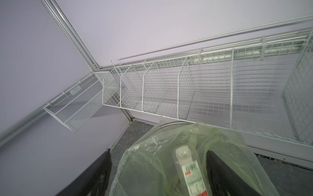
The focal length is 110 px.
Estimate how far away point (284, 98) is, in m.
0.25
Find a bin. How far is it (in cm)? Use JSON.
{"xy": [138, 161], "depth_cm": 27.2}
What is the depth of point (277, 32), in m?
0.22
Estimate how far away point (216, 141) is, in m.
0.23
